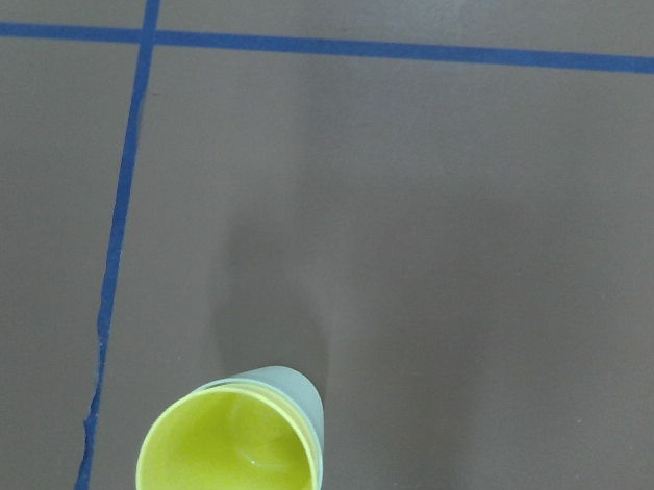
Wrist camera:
Query: From this vantage point, how far off is the surface at 28,340? Answer in centimetres. Answer in JSON.
Result: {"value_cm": 32.5}
Query: How far back from the lens is the surface at 233,340? Answer in centimetres. Answer in JSON.
Result: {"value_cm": 30.9}
Query: How far is the surface at 89,353 from where the picture was taken? Answer in centimetres. Answer in JSON.
Result: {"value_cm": 32.0}
Query: Distance of the surface at 338,347 relative to the surface at 89,353? Answer in centimetres. Answer in JSON.
Result: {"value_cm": 16.7}
Query: i need the depth for the surface at 226,105
Answer in centimetres. Answer in JSON.
Result: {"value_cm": 31.8}
